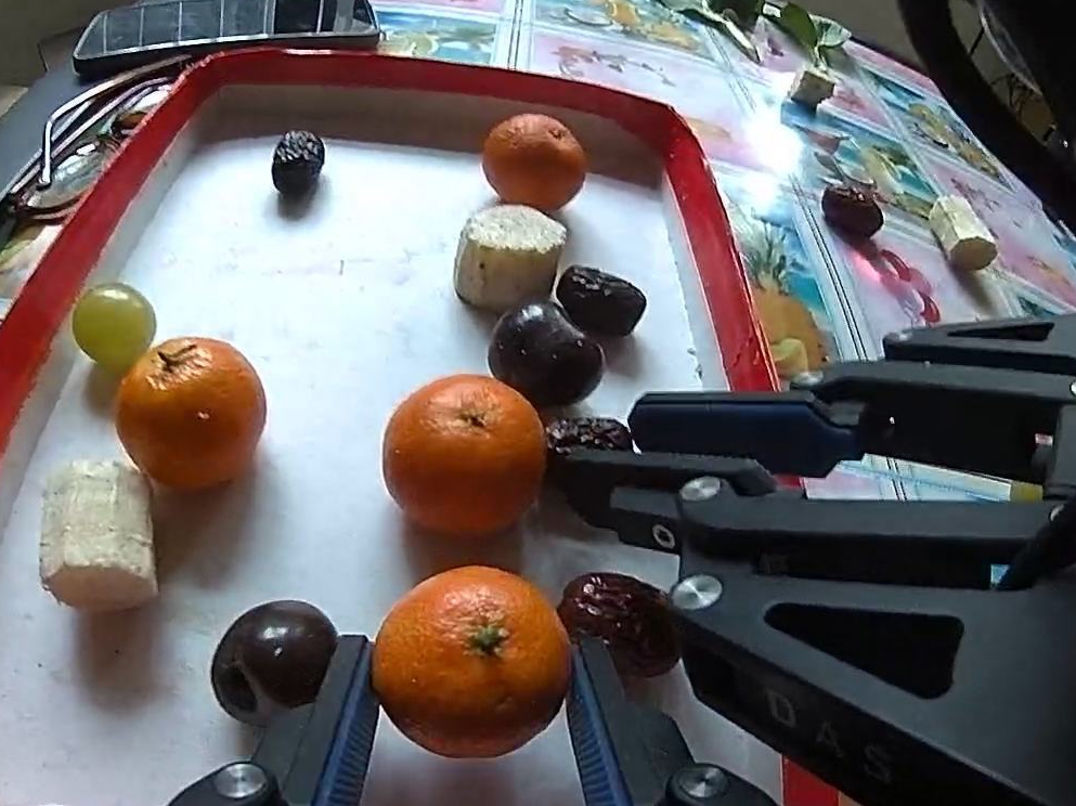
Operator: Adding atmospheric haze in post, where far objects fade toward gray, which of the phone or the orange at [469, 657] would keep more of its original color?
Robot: The orange
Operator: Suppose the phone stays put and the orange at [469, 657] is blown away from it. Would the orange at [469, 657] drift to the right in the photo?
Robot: Yes
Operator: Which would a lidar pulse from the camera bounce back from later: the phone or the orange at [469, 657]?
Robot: The phone
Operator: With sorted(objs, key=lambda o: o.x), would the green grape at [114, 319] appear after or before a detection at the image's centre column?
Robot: Before
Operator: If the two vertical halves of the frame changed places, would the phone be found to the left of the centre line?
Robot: No
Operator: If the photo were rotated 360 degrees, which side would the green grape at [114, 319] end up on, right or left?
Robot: Left
